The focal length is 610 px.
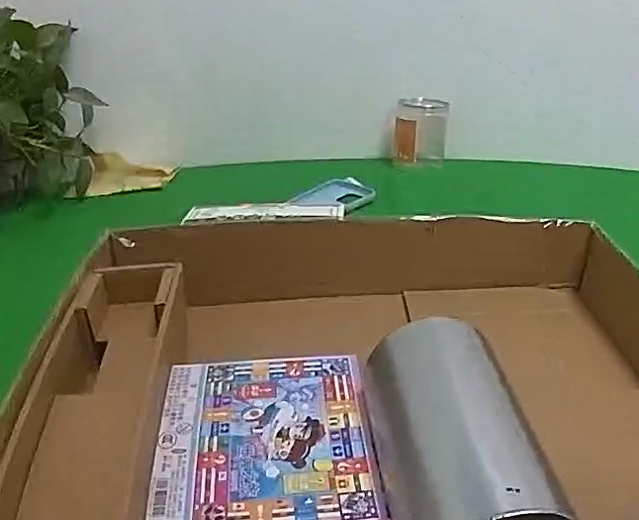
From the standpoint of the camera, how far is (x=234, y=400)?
353mm

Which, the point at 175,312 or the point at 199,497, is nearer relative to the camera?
the point at 199,497

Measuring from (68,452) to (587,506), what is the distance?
310 mm

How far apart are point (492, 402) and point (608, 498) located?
11.4cm

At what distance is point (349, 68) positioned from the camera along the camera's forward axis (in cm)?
96.0

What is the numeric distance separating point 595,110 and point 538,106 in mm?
110

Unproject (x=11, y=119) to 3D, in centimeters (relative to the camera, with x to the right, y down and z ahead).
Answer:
(-44.7, -21.5, 78.0)

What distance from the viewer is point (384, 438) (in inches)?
11.89

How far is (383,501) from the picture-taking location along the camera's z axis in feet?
0.907

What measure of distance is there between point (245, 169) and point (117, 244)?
1.557 ft

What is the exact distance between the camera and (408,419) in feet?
0.980

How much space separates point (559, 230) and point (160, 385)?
0.363 metres

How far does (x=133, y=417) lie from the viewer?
34.5cm

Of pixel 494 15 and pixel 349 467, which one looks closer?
pixel 349 467

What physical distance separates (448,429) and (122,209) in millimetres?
673

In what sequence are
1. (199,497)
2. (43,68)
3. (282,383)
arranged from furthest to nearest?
1. (43,68)
2. (282,383)
3. (199,497)

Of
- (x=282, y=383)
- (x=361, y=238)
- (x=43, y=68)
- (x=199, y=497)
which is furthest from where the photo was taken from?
(x=43, y=68)

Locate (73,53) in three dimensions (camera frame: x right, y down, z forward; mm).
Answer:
(-420, -348, 917)

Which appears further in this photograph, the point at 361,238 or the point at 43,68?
the point at 43,68

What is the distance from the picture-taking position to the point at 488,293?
0.542 m

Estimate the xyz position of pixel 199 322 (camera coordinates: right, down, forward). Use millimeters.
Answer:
(-104, 50, 519)

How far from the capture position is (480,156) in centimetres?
102.4

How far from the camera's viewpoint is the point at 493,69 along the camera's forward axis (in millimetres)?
963
